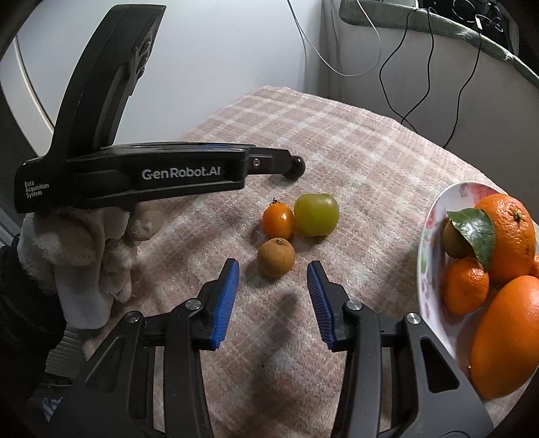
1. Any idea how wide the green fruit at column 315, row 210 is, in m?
0.032
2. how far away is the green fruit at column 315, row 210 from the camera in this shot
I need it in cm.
14.1
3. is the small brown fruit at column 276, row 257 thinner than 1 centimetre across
No
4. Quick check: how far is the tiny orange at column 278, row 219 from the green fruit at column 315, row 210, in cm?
2.7
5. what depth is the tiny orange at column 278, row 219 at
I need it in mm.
149
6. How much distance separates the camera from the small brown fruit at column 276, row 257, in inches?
5.1
